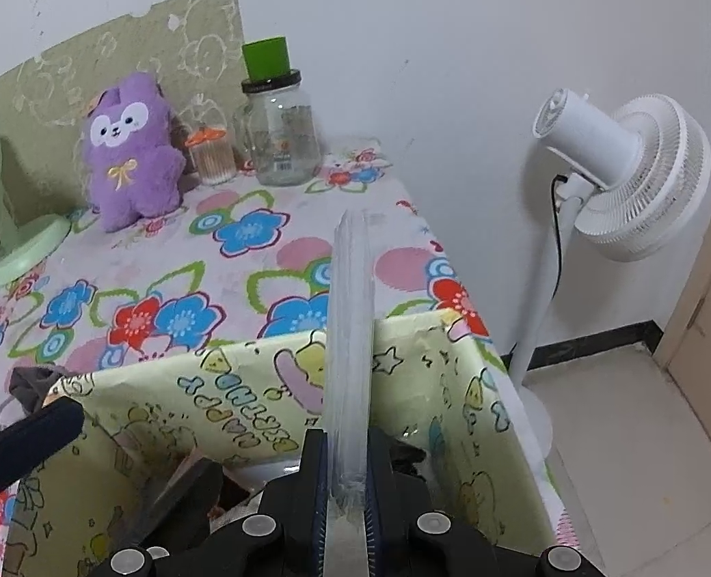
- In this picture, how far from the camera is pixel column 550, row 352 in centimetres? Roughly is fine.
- Roughly 111 centimeters.
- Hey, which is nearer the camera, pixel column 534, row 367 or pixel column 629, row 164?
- Pixel column 629, row 164.
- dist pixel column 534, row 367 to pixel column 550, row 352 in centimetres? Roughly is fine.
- Straight line: 7 centimeters.
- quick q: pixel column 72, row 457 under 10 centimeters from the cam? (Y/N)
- N
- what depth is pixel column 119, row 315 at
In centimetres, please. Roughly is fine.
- Roughly 36 centimeters.
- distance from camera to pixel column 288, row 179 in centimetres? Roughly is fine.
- Maybe 51 centimeters.
